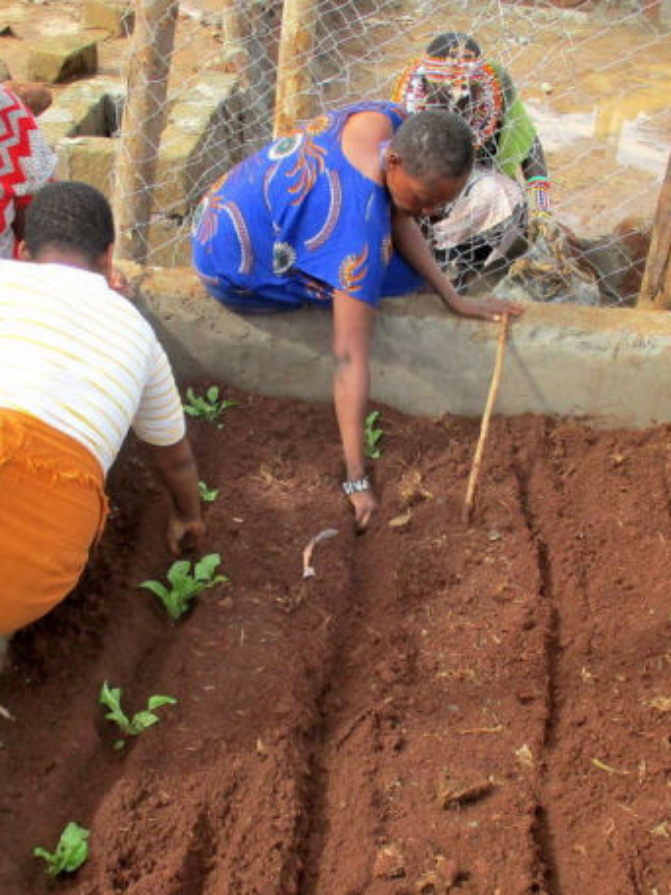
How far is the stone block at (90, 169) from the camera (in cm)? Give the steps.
Edge pixels: (56, 166), (114, 166)
Real size ≈ 26.0 cm
Size in the image = 114 − 56 = 58 px
Focal length ≈ 1270 px
Distance = focal length × real size / size in the image = 1270 × 26.0 / 58 = 569.3 cm
